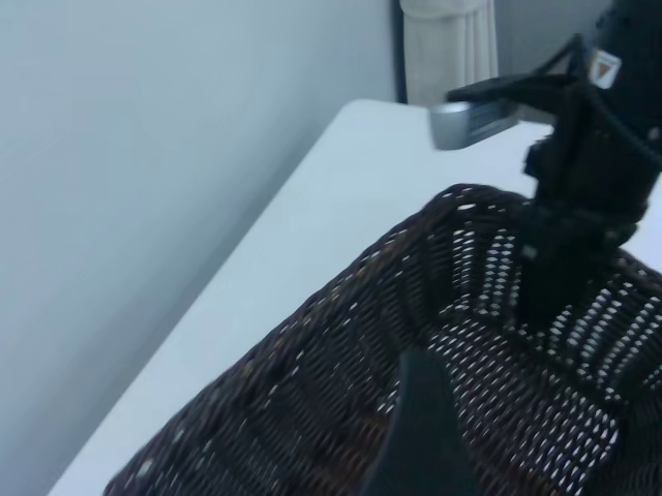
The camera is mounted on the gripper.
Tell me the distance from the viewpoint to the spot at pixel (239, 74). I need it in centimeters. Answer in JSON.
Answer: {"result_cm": 76.7}
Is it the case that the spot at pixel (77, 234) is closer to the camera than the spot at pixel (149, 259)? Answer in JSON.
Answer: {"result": true}
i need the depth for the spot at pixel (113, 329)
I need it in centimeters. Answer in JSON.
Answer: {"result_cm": 71.1}
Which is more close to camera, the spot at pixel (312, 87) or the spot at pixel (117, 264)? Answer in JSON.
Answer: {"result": "spot at pixel (117, 264)"}
